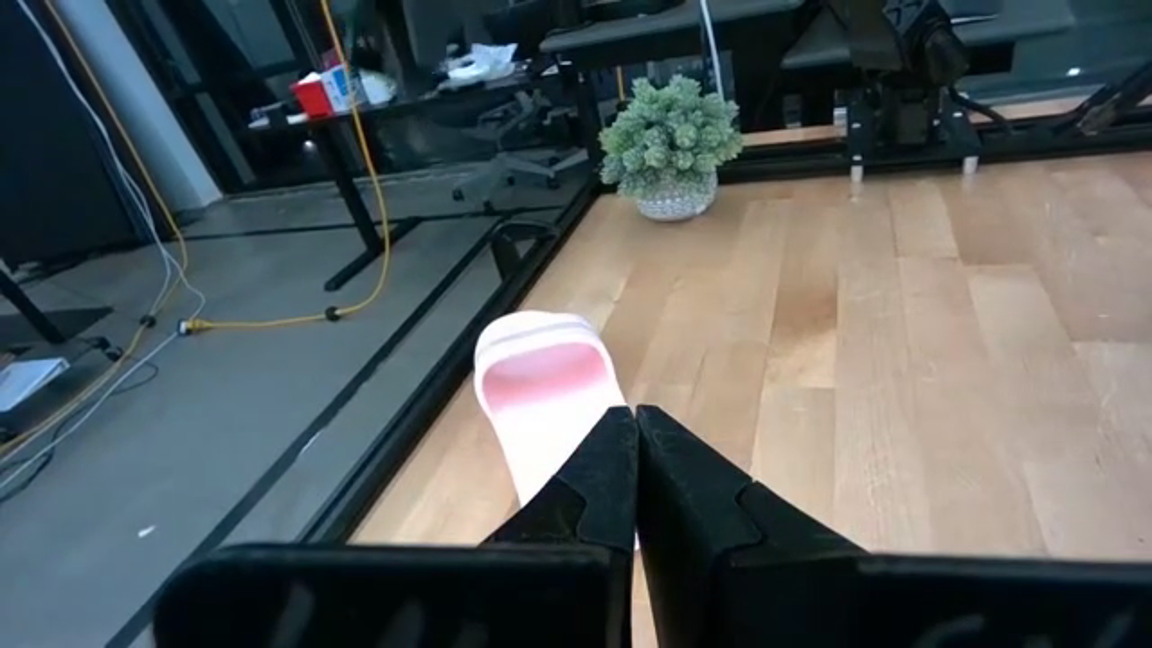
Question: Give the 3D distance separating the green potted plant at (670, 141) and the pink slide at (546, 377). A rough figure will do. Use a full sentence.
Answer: The vector from the green potted plant at (670, 141) to the pink slide at (546, 377) has a length of 29 cm.

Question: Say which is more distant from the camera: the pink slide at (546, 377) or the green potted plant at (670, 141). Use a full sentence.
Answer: In this photo, of the pink slide at (546, 377) and the green potted plant at (670, 141), the more distant one is the green potted plant.

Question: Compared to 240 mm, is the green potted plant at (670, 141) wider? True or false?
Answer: False.

